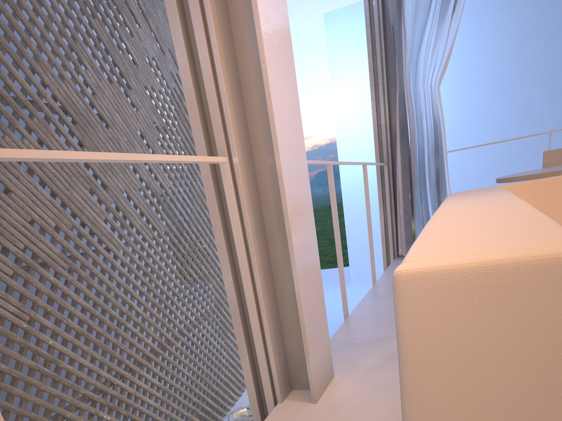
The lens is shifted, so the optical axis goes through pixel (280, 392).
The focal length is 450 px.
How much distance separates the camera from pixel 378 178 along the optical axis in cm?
240

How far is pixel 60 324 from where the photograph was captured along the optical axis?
244cm

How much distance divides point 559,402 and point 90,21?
357 cm

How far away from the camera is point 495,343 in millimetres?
290

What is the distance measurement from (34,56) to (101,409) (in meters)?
1.91

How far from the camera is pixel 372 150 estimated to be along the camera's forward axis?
7.86 m

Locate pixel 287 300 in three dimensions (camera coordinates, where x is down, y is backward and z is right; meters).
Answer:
(-0.19, -0.95, 0.01)

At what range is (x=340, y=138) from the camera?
7962 mm

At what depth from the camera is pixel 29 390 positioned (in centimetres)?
222

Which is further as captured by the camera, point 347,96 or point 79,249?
point 347,96

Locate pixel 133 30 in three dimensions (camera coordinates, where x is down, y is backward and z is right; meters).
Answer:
(-2.51, -3.14, -1.03)

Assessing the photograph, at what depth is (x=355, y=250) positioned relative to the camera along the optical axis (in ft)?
28.5

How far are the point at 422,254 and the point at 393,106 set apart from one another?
2.44 m

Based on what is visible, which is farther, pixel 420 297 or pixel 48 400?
pixel 48 400

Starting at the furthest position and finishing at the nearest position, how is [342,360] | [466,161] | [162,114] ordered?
[466,161] → [162,114] → [342,360]

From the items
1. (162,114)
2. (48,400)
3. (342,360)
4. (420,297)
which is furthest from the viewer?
(162,114)

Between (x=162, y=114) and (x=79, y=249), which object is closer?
(x=79, y=249)

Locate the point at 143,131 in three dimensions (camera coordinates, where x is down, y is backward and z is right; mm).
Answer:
(-1847, -3197, -973)

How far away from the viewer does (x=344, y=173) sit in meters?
8.18

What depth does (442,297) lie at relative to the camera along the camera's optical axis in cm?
29

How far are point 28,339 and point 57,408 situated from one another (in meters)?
0.37

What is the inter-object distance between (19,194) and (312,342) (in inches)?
78.2

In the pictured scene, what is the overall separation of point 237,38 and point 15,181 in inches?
72.5
